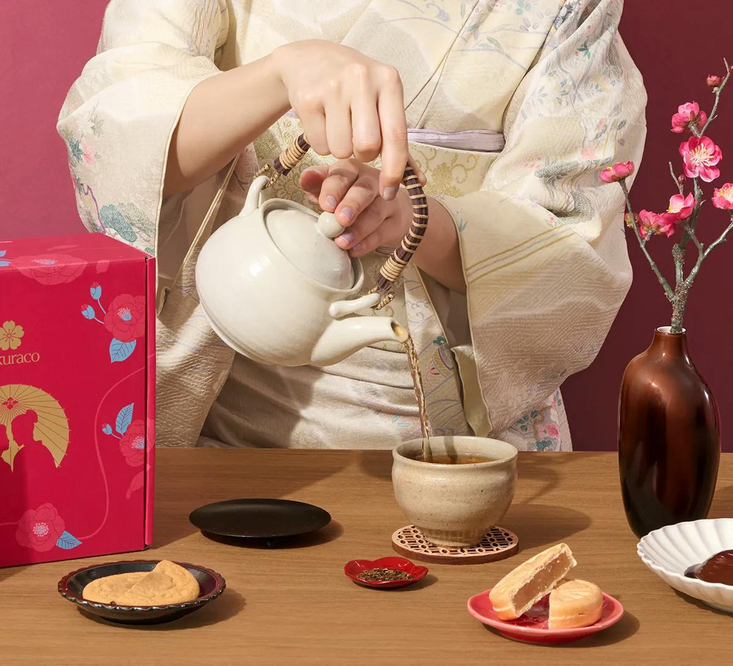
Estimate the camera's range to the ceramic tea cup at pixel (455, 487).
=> about 1.119 m
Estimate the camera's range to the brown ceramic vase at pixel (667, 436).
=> about 1.150 m
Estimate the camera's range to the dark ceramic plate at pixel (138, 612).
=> about 0.991 m
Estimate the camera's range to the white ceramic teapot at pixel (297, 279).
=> about 1.111 m
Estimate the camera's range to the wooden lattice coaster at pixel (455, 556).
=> about 1.126 m
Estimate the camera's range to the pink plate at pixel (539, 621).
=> about 1.015 m
